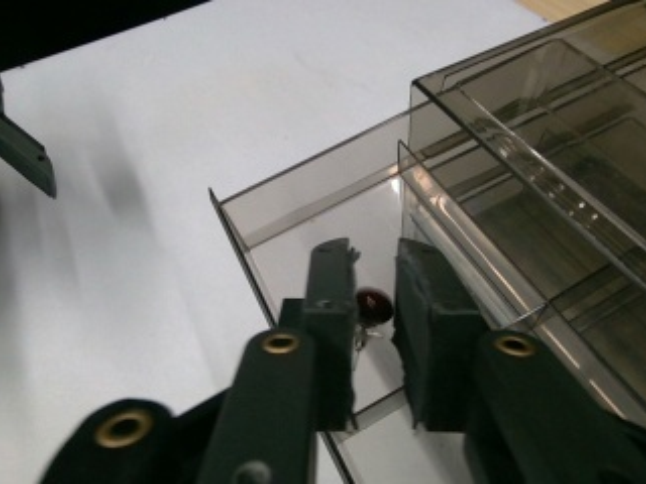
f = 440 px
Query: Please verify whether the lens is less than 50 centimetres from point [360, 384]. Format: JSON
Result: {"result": true}
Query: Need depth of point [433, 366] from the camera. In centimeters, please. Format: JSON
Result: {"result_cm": 7.3}
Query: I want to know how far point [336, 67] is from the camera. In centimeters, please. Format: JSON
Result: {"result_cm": 32.6}
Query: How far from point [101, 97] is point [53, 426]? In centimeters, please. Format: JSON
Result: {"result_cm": 24.9}
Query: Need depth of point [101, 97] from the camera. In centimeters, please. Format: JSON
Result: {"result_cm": 34.5}
